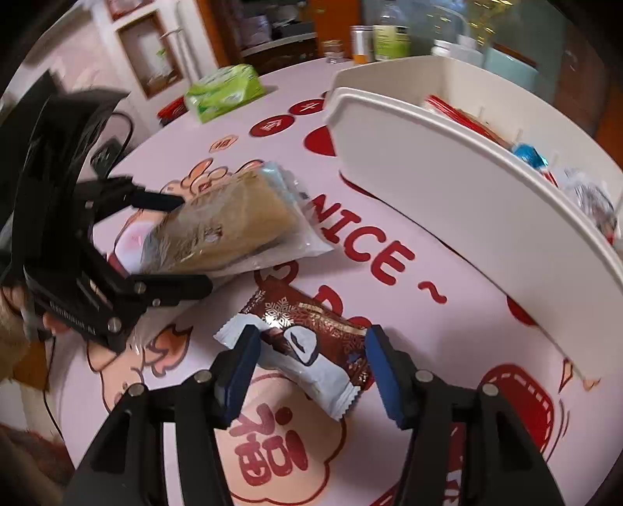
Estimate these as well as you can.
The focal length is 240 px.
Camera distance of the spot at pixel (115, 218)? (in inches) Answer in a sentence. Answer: The spot at pixel (115, 218) has a depth from the camera of 9.3 inches.
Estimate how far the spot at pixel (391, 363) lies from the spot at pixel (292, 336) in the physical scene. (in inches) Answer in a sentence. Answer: The spot at pixel (391, 363) lies at a distance from the spot at pixel (292, 336) of about 2.2 inches.
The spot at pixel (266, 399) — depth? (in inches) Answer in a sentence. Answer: The depth of the spot at pixel (266, 399) is 4.7 inches.
